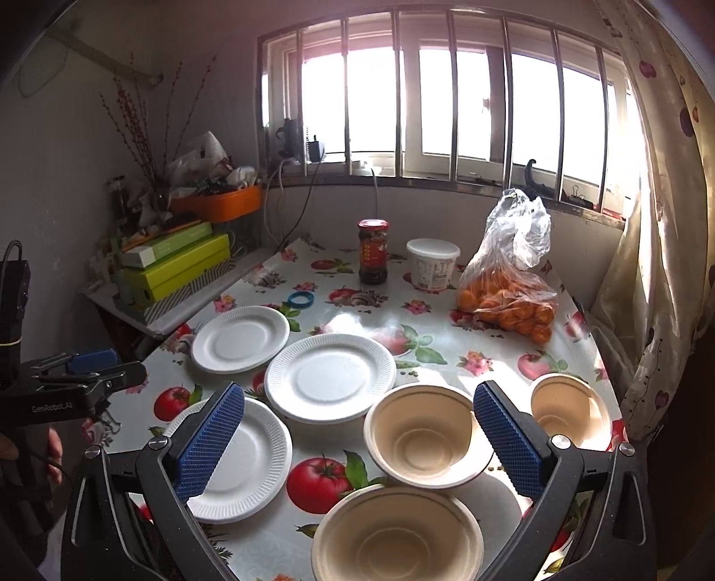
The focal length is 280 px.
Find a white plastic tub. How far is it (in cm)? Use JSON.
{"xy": [433, 259], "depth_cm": 52.9}
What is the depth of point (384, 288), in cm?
59.2
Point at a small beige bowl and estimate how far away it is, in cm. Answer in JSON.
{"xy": [380, 533], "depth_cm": 18.4}
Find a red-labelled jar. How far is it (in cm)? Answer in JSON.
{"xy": [371, 230], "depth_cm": 54.9}
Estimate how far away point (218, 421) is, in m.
0.084
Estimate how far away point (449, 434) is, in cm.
27.0
